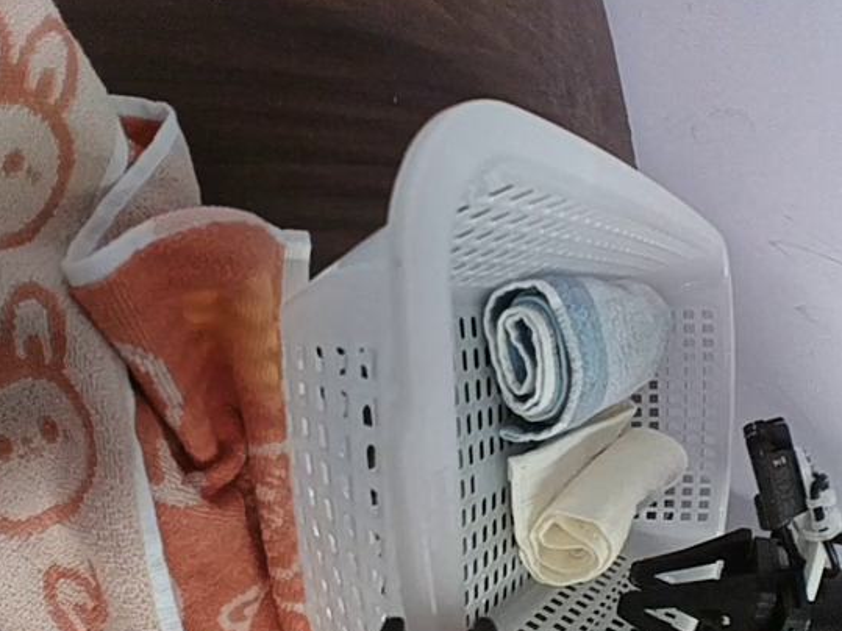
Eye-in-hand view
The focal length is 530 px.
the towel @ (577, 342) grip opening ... 7.3 cm.
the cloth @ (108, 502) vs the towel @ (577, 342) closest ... The cloth.
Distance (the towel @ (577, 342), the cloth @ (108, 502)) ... 20.4 cm.
